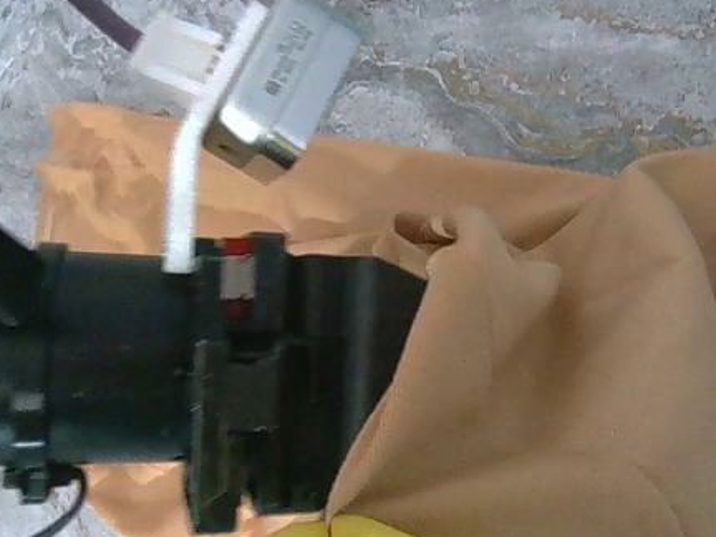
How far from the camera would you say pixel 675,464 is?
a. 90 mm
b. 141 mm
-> b
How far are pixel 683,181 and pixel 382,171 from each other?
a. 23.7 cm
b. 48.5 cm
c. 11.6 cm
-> c
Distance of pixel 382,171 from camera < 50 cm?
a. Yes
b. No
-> a
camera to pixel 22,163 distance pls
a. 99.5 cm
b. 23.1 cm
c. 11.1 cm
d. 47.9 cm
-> d
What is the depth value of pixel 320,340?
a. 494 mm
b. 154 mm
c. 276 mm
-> b
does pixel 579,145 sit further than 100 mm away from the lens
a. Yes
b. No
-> a
